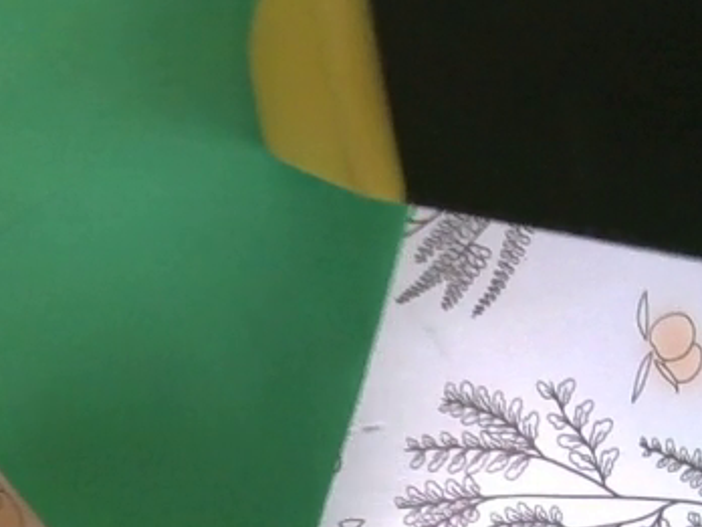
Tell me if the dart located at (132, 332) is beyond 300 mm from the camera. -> no
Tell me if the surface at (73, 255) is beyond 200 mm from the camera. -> no
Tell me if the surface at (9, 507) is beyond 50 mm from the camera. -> yes
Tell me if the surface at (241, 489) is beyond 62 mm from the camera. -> yes
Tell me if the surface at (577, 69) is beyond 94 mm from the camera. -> no
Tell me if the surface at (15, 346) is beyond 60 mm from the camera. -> yes
